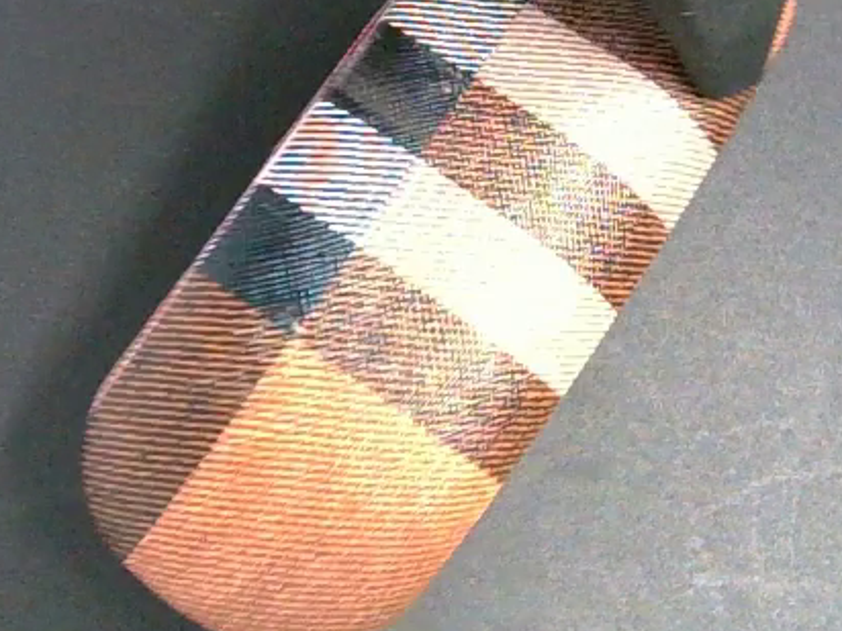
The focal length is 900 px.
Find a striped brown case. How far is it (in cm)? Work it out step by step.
Pixel: (338, 382)
Edge pixels: (275, 155), (573, 377)
Span in the image = √((573 − 275)² + (377 − 155)²) = 372 px
Actual span ≈ 5.4 cm
Depth = focal length × actual span / span in the image = 900 × 5.4 / 372 = 13.1 cm
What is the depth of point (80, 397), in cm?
16.6
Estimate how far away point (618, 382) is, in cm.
17.2
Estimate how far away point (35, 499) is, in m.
0.159
